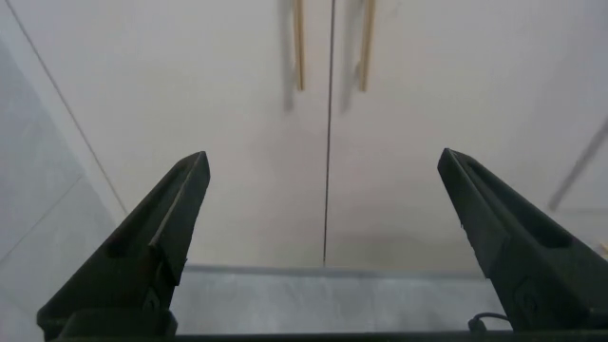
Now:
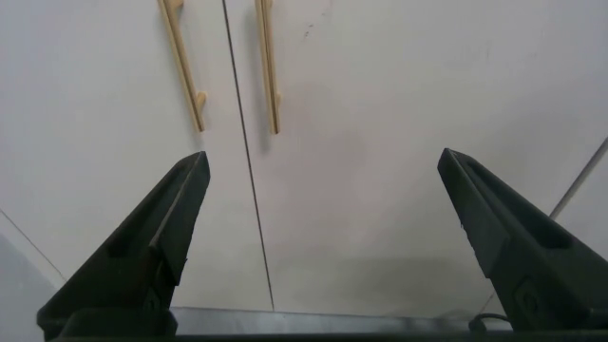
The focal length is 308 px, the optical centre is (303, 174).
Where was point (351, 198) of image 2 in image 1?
[407, 151]
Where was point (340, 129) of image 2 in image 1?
[407, 90]
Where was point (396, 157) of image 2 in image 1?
[448, 113]
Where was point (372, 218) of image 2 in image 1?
[421, 170]
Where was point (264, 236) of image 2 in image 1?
[328, 188]
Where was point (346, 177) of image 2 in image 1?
[405, 132]
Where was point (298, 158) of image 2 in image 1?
[370, 115]
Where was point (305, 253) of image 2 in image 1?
[360, 205]
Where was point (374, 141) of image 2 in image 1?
[433, 99]
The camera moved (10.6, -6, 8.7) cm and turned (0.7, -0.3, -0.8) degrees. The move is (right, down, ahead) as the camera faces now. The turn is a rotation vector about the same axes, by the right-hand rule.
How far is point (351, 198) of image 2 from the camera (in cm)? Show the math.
In image 1: (407, 151)
Lens distortion: small
Corrected for the turn = (407, 151) rotated by (-0.7, 0.3, 0.8) degrees = (409, 156)
Parallax in x = 409 - 351 = 58 px
Pixels from centre = 409 - 303 = 106 px
Depth = (focal length * move right - pixels from centre * move ahead) / parallax = (308 * 10.6 - 106 * 8.7) / 58 = (3264.8 - 922.2) / 58 = 2342.6 / 58 = 40.4 cm
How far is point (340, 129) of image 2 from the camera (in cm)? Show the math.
In image 1: (407, 90)
Lens distortion: small
Corrected for the turn = (407, 90) rotated by (-0.7, 0.3, 0.8) degrees = (410, 95)
Parallax in x = 410 - 340 = 70 px
Pixels from centre = 410 - 303 = 107 px
Depth = (focal length * move right - pixels from centre * move ahead) / parallax = (308 * 10.6 - 107 * 8.7) / 70 = (3264.8 - 930.9) / 70 = 2333.9 / 70 = 33.3 cm
